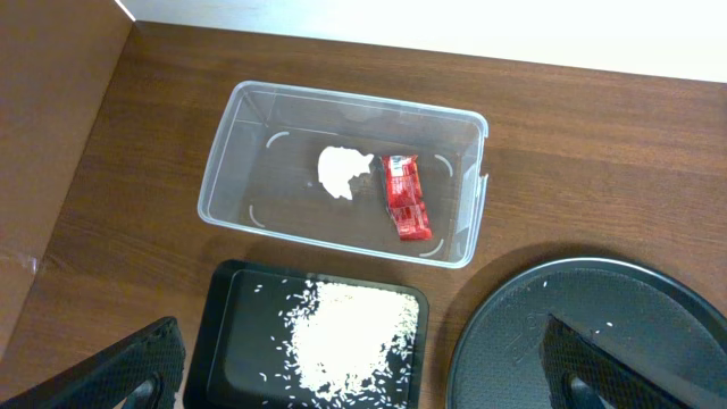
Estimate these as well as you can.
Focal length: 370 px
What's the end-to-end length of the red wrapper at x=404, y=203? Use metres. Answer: 0.116
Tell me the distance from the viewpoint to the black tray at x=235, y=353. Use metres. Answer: 0.470
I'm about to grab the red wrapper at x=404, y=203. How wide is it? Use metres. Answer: 0.048
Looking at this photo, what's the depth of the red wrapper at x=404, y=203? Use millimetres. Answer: 498
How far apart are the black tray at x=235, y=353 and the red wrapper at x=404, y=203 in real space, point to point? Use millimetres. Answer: 293
